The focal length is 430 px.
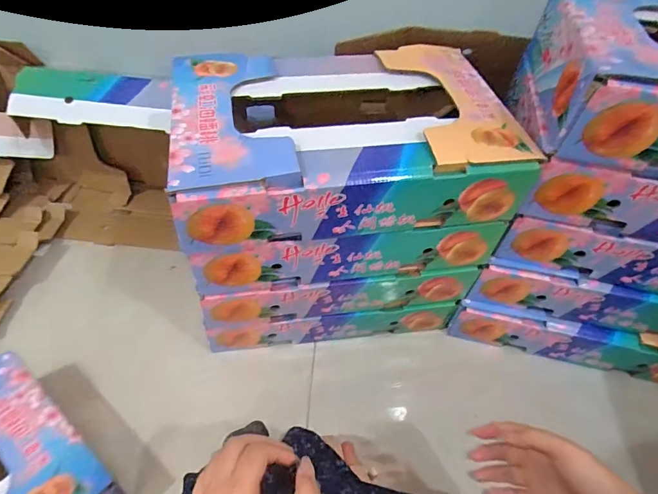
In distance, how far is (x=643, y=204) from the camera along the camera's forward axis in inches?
20.09

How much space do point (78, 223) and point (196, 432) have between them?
0.504m

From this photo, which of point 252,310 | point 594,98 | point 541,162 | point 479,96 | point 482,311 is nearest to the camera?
point 594,98

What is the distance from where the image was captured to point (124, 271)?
765mm

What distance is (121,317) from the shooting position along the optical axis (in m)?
0.718

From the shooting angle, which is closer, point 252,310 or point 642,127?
point 642,127

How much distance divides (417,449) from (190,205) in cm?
48.9

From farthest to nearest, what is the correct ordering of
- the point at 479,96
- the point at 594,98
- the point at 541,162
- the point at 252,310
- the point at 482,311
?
1. the point at 482,311
2. the point at 252,310
3. the point at 479,96
4. the point at 541,162
5. the point at 594,98

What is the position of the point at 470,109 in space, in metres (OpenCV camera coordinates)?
(0.166, -0.161, 0.515)

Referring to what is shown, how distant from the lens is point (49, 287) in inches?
29.16

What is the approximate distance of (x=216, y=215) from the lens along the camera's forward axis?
43.2 cm

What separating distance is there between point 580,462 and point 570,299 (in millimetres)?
317

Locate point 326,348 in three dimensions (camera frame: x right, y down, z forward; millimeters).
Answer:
(-5, 173, 741)

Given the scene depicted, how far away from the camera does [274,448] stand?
371 millimetres

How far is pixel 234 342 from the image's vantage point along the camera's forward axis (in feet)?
2.190

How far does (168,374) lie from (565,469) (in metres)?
0.540

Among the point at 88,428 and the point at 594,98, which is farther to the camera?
the point at 88,428

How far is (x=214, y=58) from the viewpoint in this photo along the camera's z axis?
54.6cm

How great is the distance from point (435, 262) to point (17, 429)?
56.0 cm

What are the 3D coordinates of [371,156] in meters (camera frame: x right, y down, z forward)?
(0.045, -0.095, 0.461)

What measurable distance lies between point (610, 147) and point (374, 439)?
19.50 inches

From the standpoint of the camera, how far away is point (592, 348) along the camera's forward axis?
0.706m

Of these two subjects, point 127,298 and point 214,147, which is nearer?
point 214,147
